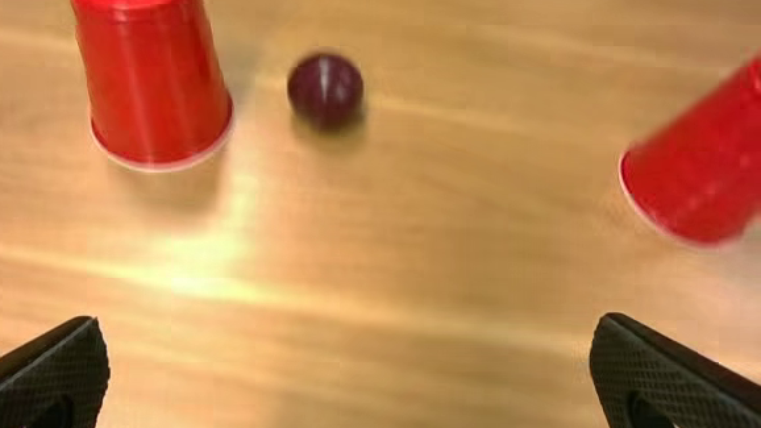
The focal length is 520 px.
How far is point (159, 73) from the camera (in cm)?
28.0
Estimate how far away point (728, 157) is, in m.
0.310
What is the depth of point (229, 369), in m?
0.266
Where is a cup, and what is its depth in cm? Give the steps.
Pixel: (159, 99)
Edges: (84, 63), (212, 43)
Size in the image = √((212 - 84)² + (63 - 43)²) = 130 px
Physical size ≈ 7.0 cm
Distance = focal length · physical size / size in the image = 520 · 7.0 / 130 = 28.0 cm
